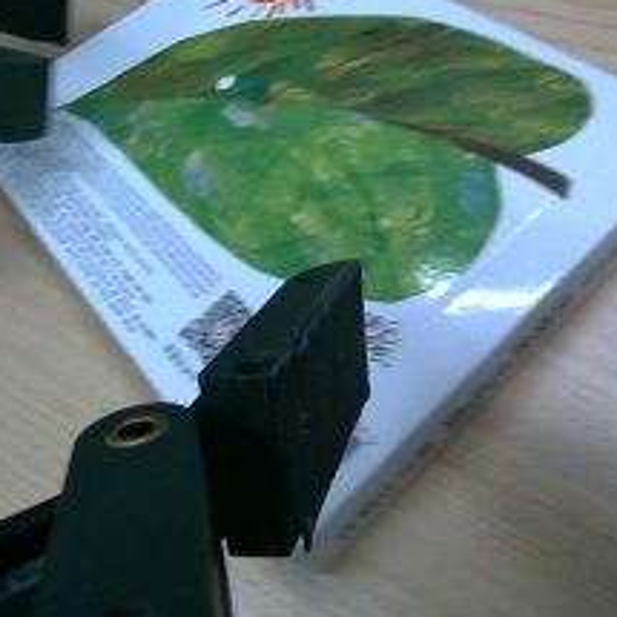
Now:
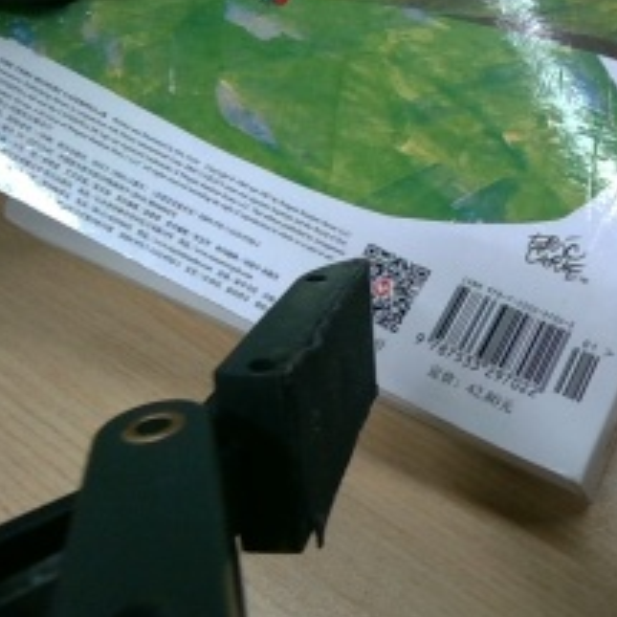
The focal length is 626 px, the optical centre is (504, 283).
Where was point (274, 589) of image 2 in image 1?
hidden
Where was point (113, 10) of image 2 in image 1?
moved
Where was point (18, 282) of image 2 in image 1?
out of view
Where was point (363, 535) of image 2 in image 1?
hidden
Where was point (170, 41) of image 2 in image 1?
moved
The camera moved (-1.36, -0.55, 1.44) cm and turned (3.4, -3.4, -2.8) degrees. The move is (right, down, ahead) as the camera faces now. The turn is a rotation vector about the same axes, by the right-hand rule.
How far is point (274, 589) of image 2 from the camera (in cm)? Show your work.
Same point in image 1: hidden, so can't triangulate
Depth by eye ≈ 11.4 cm
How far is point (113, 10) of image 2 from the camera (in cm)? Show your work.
Same point in image 1: it moved, so can't triangulate
Depth by eye ≈ 14.1 cm
